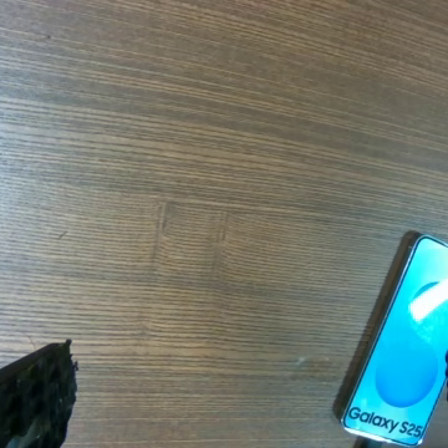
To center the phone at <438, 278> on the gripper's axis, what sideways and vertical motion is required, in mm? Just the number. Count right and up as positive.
120, -87

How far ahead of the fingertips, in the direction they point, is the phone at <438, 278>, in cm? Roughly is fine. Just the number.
17

